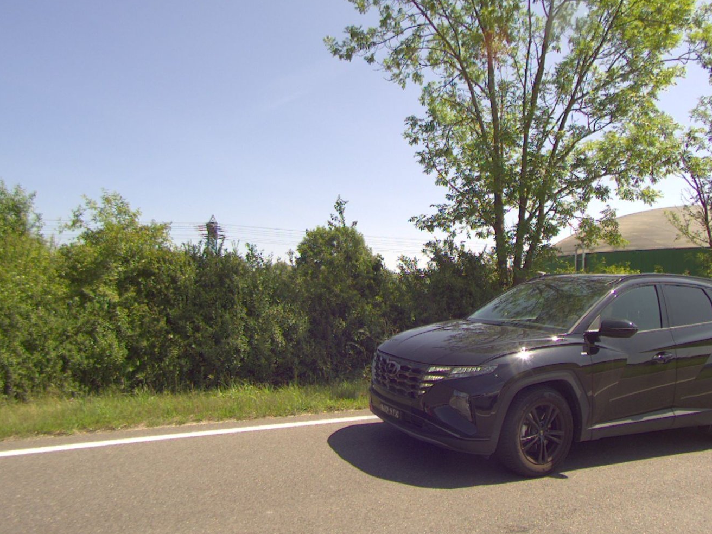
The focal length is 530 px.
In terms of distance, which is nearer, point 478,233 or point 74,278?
point 74,278

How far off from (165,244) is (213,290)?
976 millimetres

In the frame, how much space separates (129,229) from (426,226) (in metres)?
5.82

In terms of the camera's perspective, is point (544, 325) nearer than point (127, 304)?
Yes

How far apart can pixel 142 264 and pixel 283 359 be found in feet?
8.54

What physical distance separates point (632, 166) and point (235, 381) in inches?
335

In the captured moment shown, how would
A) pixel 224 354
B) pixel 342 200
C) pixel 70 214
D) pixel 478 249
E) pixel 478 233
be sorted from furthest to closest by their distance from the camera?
pixel 478 233 > pixel 478 249 > pixel 342 200 > pixel 70 214 > pixel 224 354

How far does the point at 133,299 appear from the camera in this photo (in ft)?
27.0

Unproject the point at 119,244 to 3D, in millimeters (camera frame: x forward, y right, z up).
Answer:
(8420, -3713, 333)

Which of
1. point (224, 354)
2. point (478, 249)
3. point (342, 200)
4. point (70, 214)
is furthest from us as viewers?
point (478, 249)

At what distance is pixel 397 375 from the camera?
4762mm

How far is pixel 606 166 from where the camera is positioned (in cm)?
1144

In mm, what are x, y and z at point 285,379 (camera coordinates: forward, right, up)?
(8195, -1079, -1663)

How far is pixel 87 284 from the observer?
25.3 ft

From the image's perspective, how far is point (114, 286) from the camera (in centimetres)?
828

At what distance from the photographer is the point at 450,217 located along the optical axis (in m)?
11.2

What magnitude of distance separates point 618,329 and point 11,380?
22.2 ft

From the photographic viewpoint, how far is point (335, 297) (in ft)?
30.2

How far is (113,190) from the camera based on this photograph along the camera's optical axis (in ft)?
28.1

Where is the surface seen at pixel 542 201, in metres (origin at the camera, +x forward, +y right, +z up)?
(11.10, 3.88, 1.29)

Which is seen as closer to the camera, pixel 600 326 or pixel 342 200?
pixel 600 326

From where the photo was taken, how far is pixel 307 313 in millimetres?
8955

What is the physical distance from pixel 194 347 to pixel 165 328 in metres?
0.54
